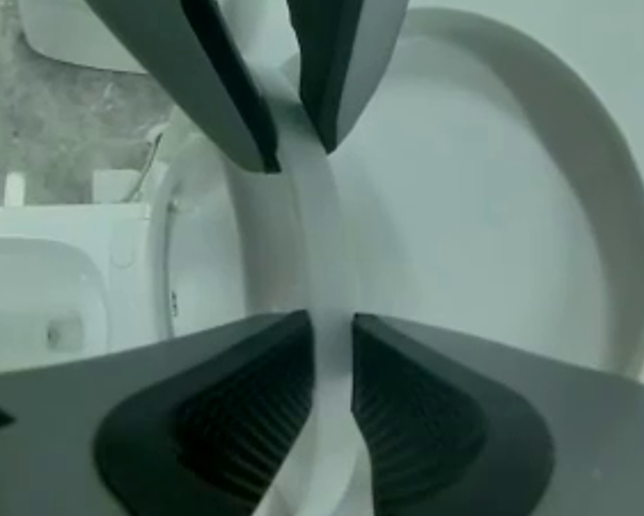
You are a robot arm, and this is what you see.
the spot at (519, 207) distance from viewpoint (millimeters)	171
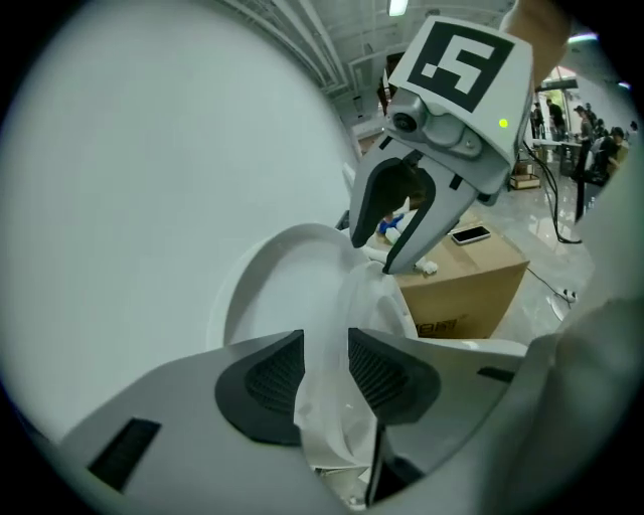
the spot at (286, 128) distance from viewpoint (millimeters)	643
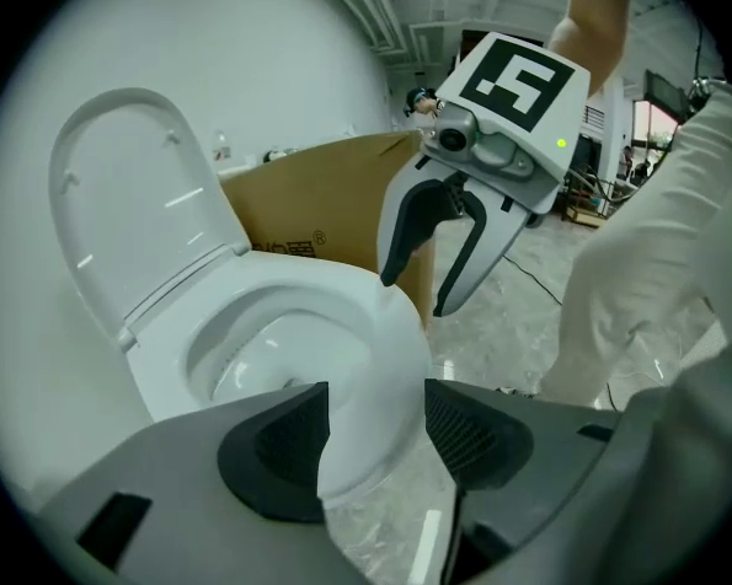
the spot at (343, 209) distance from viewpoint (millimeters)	352
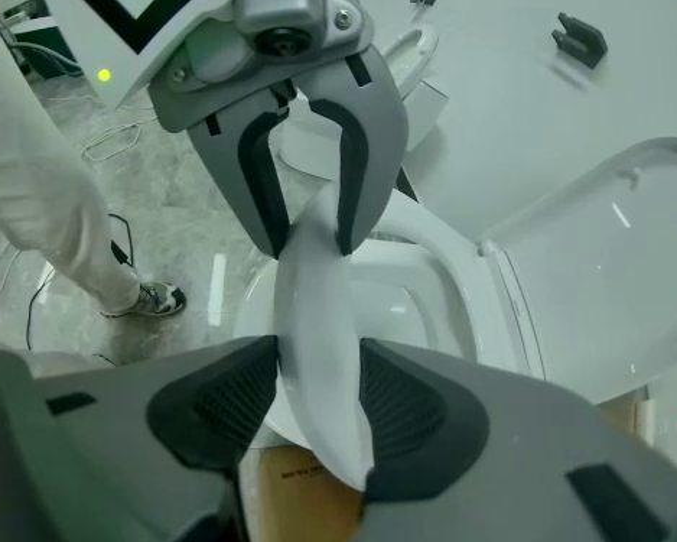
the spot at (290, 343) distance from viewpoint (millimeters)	110
